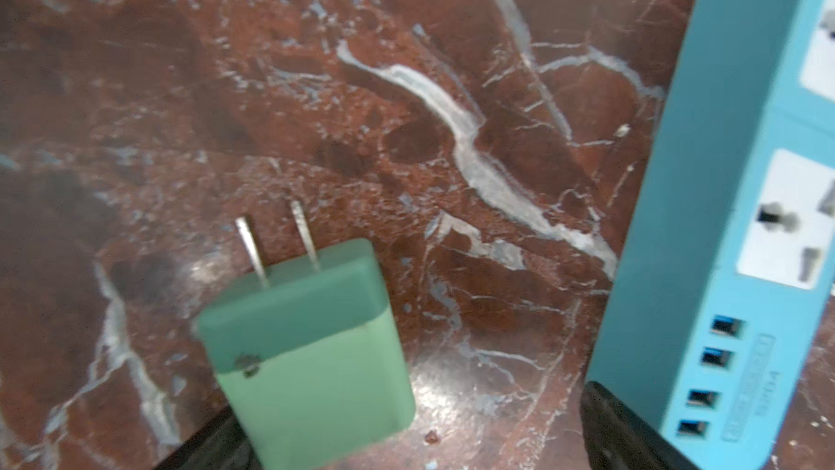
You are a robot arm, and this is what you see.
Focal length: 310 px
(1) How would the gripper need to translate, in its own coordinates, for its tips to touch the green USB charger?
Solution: Left: 29 mm, up: 33 mm, back: 7 mm.
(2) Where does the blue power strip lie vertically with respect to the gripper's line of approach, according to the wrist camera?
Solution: Up: 59 mm.
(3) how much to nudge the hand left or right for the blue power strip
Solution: Right: 92 mm.
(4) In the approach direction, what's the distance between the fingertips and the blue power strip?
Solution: Approx. 19 mm.
